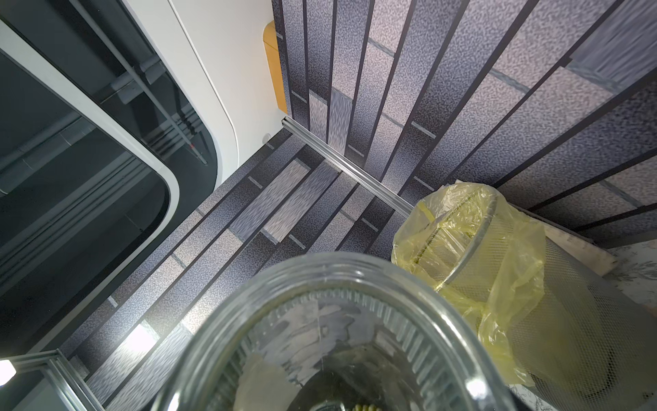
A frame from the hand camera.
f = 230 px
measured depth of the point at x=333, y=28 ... 56 centimeters
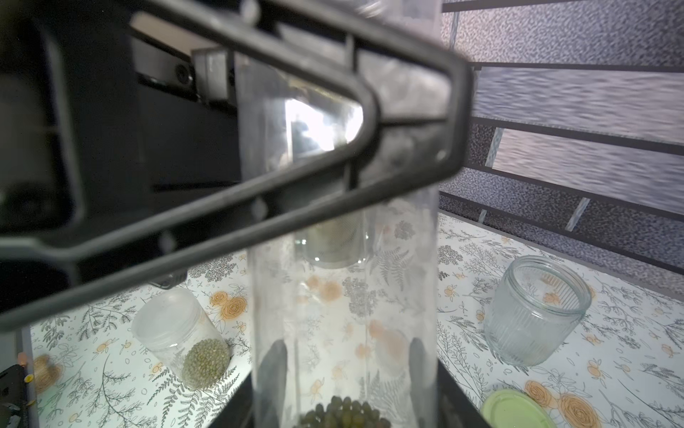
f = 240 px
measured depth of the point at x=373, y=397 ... 6 centimeters
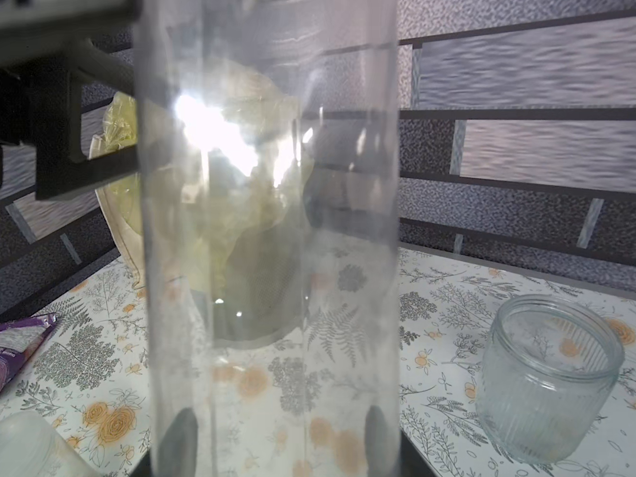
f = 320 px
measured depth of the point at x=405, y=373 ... 41 centimeters
